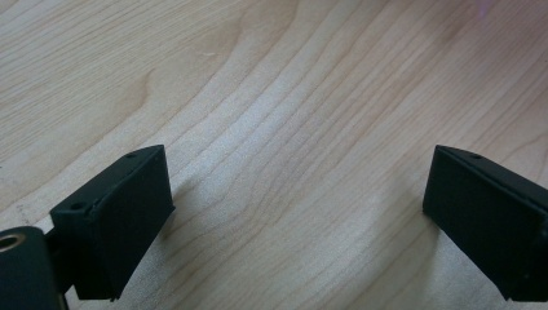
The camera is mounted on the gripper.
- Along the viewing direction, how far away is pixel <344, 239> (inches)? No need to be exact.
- 4 in
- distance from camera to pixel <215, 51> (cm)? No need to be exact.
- 13 cm
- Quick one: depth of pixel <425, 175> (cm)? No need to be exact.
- 10 cm
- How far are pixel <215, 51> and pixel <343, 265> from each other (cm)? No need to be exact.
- 10 cm
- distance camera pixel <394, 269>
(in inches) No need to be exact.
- 4 in
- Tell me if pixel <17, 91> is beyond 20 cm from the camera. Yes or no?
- no
